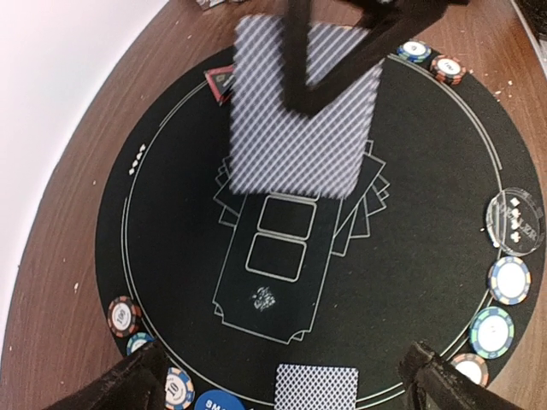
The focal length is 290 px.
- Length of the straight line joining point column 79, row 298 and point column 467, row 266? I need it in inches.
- 15.7 in
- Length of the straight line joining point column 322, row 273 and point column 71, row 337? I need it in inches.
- 11.9 in
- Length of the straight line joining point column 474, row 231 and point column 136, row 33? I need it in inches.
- 26.3 in
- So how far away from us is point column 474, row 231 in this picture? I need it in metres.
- 0.204 m
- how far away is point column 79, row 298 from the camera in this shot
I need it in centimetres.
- 27.2 cm
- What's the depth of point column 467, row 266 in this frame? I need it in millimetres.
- 197 mm
